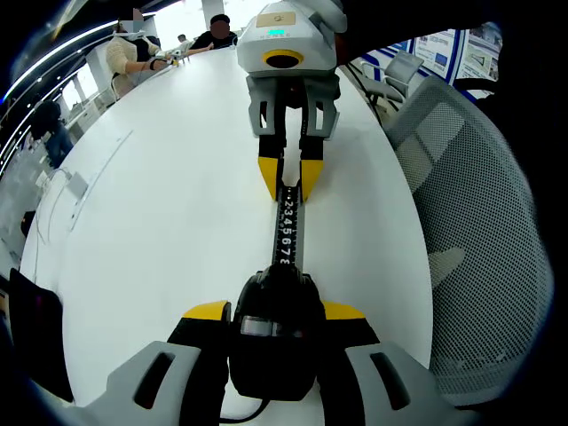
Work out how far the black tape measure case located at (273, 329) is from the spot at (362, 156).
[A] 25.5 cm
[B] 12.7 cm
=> [A]
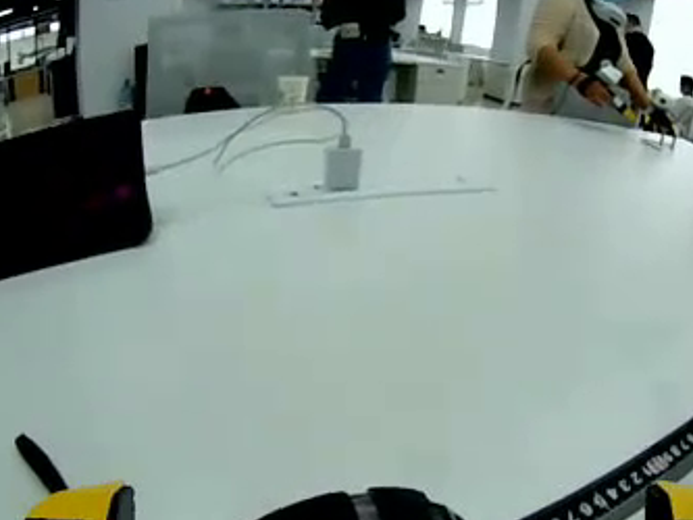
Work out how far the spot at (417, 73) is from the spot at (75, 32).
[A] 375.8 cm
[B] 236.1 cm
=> [A]
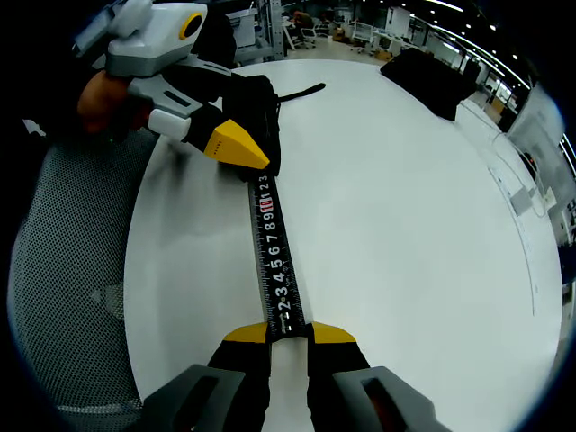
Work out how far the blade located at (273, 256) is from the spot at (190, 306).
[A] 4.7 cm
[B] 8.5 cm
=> [B]
